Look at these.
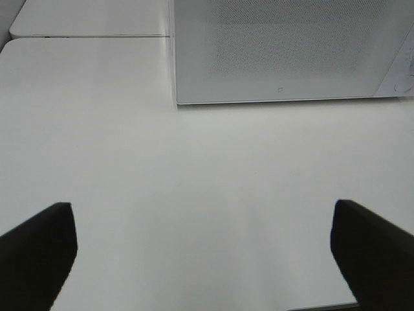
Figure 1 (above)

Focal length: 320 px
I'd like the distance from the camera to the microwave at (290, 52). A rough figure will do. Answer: 48 cm or so.
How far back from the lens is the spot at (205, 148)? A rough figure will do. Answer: 49 cm.
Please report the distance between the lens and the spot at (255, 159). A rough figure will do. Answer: The depth is 48 cm.
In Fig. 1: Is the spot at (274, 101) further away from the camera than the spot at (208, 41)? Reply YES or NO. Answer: YES.
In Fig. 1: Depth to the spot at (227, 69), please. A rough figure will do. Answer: That's 49 cm.
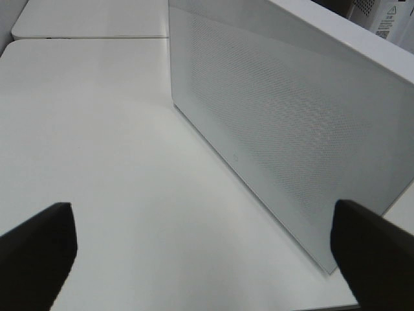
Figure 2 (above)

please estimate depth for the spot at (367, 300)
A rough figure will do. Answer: The spot at (367, 300) sits about 10 cm away.
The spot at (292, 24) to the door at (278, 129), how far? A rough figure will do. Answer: Around 11 cm.
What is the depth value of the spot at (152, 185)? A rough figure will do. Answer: It's roughly 44 cm from the lens.
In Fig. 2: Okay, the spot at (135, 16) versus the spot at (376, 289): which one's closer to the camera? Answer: The spot at (376, 289).
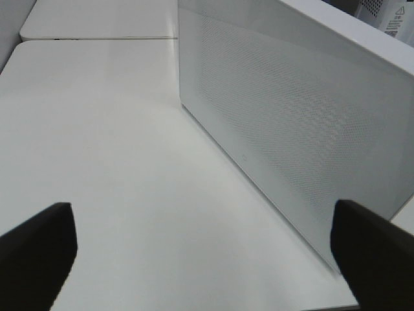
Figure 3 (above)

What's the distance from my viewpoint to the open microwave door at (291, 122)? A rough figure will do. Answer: Somewhere near 32 cm.
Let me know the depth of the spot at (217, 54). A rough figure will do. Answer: That's 39 cm.
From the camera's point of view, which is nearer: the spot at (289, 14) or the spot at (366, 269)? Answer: Looks like the spot at (366, 269).
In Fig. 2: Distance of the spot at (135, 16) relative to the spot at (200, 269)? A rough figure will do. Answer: Roughly 62 cm in a straight line.
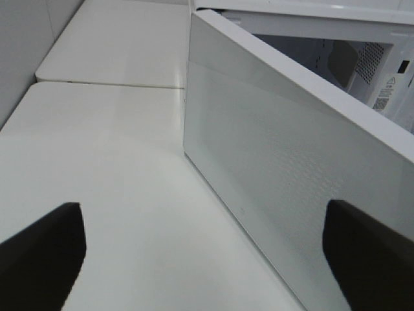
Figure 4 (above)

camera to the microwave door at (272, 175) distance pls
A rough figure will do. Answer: 36 cm.
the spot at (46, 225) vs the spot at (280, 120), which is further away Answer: The spot at (280, 120) is the more distant one.
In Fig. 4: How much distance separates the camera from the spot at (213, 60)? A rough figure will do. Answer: About 40 cm.
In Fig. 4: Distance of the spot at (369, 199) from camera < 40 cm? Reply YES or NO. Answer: YES.
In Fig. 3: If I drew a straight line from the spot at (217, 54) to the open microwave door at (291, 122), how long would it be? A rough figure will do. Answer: Roughly 13 cm in a straight line.
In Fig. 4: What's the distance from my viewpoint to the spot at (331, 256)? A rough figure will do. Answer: Somewhere near 12 cm.
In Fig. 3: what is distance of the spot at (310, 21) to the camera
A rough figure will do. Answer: The camera is 26 cm from the spot at (310, 21).
